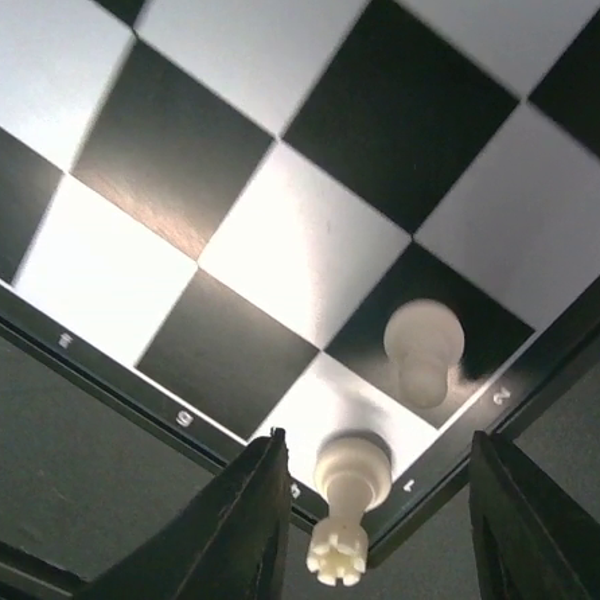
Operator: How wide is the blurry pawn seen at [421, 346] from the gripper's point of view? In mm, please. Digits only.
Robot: 15
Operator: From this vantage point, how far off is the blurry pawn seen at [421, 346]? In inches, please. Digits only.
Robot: 3.8
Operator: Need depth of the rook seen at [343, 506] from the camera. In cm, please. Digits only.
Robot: 10.6
